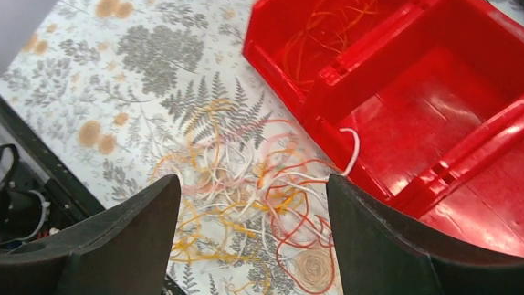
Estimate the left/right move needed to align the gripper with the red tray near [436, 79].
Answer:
right 18.2 cm
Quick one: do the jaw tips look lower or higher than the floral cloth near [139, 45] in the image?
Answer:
lower
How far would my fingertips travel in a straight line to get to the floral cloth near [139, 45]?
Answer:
43.8 cm
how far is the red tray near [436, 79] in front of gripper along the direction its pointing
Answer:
19.4 cm
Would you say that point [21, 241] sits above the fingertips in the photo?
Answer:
no
